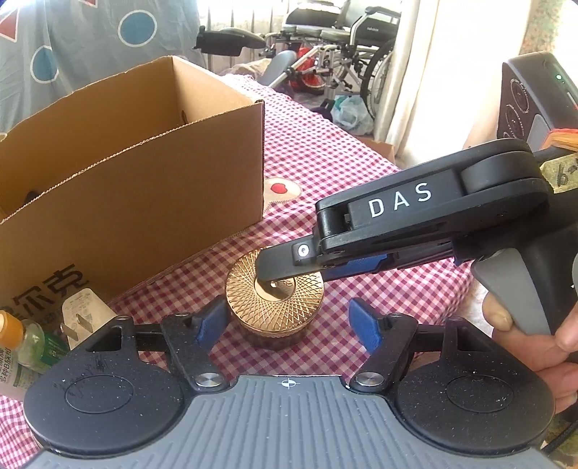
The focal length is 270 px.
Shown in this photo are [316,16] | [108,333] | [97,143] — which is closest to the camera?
[108,333]

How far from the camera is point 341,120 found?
1186 mm

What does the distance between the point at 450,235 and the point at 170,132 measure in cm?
14.2

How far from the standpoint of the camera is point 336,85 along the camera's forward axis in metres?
1.121

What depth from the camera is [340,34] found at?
887 mm

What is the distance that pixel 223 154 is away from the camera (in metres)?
0.161

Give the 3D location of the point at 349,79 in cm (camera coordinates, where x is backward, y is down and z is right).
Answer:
(-108.4, -74.1, 27.4)

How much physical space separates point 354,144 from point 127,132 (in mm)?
290

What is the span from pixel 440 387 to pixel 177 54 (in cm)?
165.2

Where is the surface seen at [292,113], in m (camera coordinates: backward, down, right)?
(-0.370, -0.184, 0.003)

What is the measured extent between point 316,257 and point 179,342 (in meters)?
0.068

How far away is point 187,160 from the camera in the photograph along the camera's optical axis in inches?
5.76

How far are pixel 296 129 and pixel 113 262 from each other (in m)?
0.278

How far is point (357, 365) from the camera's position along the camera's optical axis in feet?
0.533

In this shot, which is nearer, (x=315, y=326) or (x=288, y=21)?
(x=315, y=326)

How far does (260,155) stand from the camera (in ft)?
0.602

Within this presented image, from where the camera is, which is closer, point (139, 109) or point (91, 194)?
point (91, 194)

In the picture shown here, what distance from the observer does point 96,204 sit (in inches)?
4.81

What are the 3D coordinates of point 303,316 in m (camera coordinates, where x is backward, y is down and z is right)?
(-0.132, 0.039, 0.007)

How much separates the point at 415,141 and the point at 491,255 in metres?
1.117

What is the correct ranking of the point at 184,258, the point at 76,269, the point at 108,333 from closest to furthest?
the point at 108,333, the point at 76,269, the point at 184,258

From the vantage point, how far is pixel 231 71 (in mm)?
1343

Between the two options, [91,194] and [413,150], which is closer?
[91,194]
